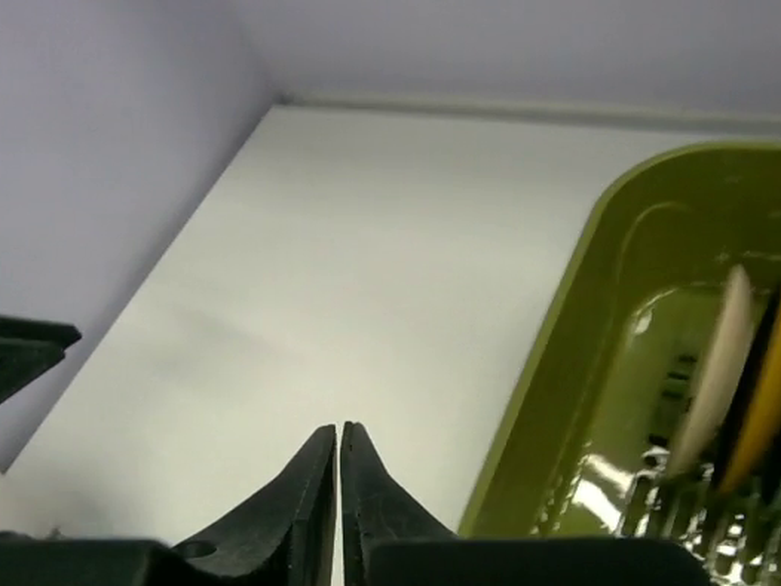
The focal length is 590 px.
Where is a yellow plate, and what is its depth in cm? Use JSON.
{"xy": [772, 386], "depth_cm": 31.6}
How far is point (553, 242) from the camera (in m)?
0.613
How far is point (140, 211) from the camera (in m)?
0.856
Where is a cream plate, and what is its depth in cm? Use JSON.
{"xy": [714, 373], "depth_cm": 32.9}
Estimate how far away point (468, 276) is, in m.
0.632
